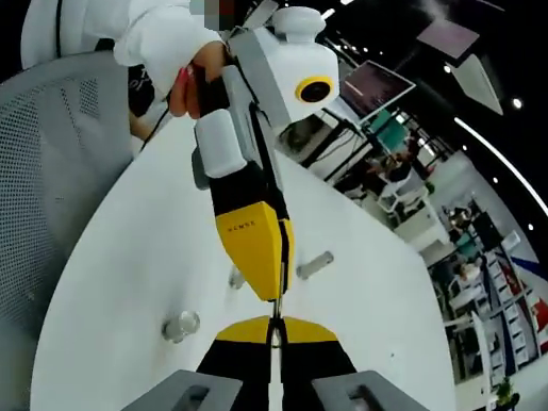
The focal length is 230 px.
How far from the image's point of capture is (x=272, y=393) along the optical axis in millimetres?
197

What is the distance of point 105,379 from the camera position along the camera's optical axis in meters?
0.11

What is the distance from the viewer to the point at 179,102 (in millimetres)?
146

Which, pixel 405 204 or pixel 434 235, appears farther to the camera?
pixel 405 204

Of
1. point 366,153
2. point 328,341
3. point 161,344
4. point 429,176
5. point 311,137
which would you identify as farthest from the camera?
point 429,176

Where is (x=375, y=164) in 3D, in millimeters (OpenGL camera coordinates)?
(1068, 442, -2199)

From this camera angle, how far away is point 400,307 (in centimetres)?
50.4

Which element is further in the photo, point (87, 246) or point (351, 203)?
point (351, 203)

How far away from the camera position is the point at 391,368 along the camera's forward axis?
1.101ft

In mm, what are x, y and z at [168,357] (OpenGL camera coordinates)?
(-103, -148, -168)

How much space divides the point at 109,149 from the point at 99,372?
0.26 meters

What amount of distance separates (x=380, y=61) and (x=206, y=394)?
5.63m

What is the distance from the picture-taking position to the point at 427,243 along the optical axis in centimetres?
290.4

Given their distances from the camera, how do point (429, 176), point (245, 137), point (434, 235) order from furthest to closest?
point (429, 176), point (434, 235), point (245, 137)

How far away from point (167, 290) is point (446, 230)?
4604 millimetres

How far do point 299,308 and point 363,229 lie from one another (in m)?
0.40

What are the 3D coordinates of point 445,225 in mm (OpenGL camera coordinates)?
(3371, -326, -3494)

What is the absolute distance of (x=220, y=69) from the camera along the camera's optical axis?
0.392ft

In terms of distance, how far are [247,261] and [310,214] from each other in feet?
1.30

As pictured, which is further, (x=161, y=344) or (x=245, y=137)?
(x=161, y=344)

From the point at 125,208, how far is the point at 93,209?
0.05 metres

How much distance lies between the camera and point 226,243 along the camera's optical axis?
0.11 meters

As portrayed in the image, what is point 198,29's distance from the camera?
0.419 feet
